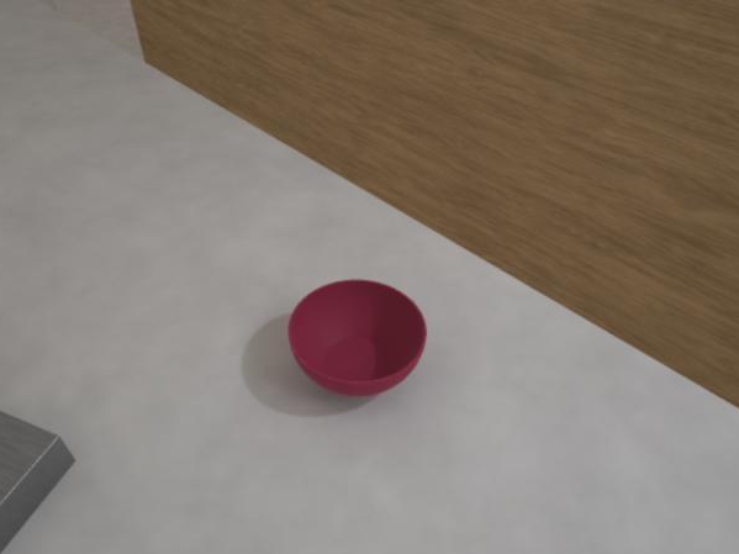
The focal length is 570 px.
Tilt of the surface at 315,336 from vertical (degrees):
40°
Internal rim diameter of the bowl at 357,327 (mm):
111 mm
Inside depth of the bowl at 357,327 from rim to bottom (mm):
48 mm
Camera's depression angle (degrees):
43°
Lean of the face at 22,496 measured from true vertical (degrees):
0°
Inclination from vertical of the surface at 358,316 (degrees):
38°
